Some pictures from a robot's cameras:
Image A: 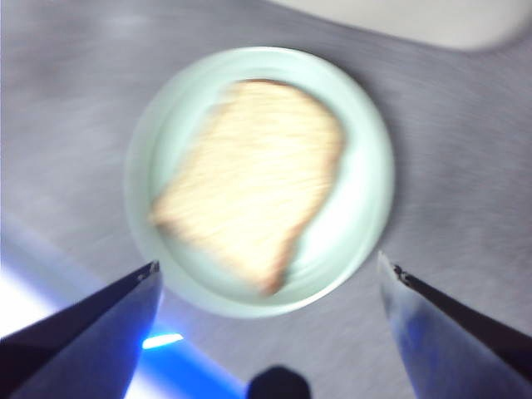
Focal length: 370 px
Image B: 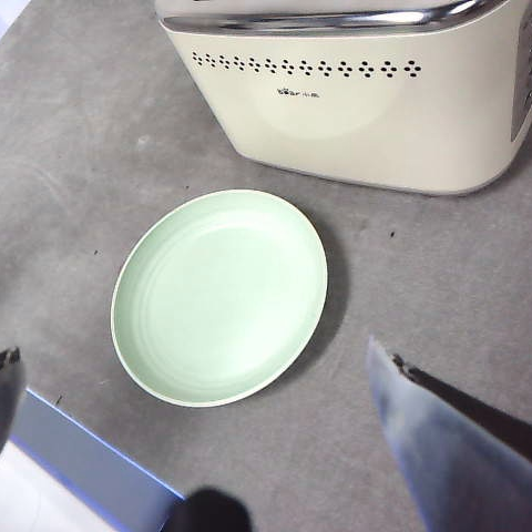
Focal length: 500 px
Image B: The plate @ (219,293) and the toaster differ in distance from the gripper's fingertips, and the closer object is the toaster.
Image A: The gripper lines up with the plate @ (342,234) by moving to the right.
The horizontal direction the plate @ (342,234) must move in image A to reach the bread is left.
